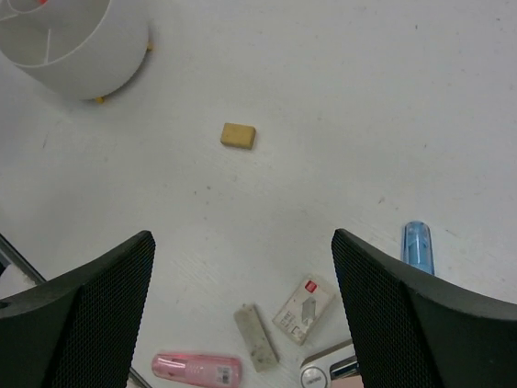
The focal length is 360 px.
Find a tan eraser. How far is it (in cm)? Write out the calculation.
Pixel: (237, 135)
Edge pixels: (222, 133), (255, 138)
Size in pixels = √((255 - 222)² + (138 - 133)²) = 33 px
Actual size ≈ 3.5 cm
Depth = focal length · actual size / size in pixels = 360 · 3.5 / 33 = 38.2 cm
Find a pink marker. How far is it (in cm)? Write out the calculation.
Pixel: (215, 372)
Edge pixels: (195, 384), (197, 354)
Size in pixels = √((197 - 195)² + (384 - 354)²) = 30 px
Actual size ≈ 2.5 cm
Depth = focal length · actual size / size in pixels = 360 · 2.5 / 30 = 30.0 cm
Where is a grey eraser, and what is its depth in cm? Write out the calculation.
Pixel: (264, 359)
Edge pixels: (242, 307), (268, 369)
Size in pixels = √((268 - 242)² + (369 - 307)²) = 67 px
Actual size ≈ 5.6 cm
Depth = focal length · actual size / size in pixels = 360 · 5.6 / 67 = 30.1 cm
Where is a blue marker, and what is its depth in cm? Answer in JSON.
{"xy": [417, 250], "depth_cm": 30.2}
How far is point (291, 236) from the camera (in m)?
0.34
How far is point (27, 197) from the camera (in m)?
0.44
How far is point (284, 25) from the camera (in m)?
0.41
